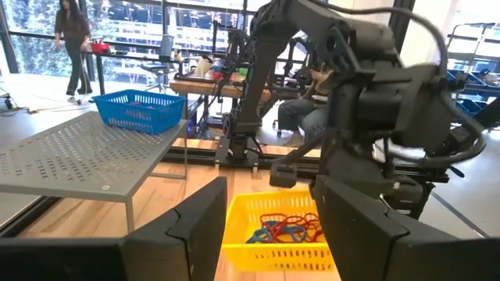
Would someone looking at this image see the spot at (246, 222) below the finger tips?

Yes

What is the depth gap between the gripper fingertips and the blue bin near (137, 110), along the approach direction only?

36.2 centimetres

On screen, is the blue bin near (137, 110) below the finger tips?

No

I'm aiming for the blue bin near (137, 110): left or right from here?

Left

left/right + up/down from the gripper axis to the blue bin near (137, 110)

22.2 centimetres to the left; 4.7 centimetres down

